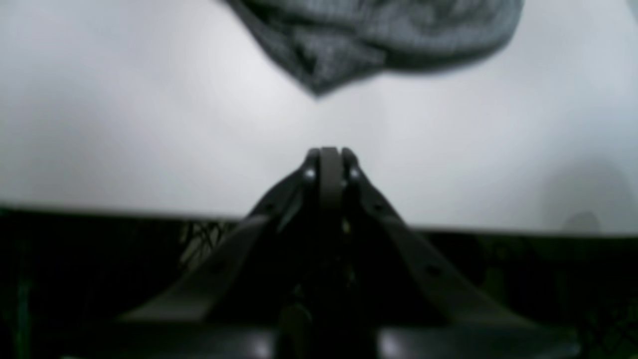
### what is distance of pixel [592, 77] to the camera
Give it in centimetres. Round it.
I'd say 27 cm.

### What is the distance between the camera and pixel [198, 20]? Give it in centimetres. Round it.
It's roughly 20 cm from the lens.

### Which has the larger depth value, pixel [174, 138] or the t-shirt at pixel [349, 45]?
The more distant is the t-shirt at pixel [349, 45].

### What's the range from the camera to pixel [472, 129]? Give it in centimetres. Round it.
It's roughly 23 cm from the lens.

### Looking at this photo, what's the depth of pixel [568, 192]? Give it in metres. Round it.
0.23 m or so.

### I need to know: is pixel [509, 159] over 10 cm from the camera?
Yes

